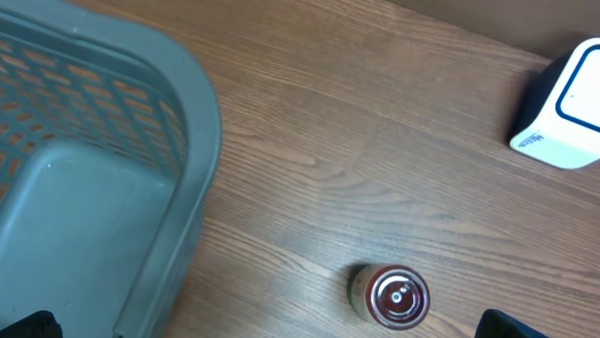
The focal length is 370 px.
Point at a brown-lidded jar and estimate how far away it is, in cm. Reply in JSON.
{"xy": [387, 288], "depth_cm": 36.5}
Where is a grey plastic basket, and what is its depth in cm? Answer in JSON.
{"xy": [54, 122], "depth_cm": 40.0}
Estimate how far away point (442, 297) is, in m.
0.446
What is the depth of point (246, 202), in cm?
47.0
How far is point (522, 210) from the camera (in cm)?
46.3
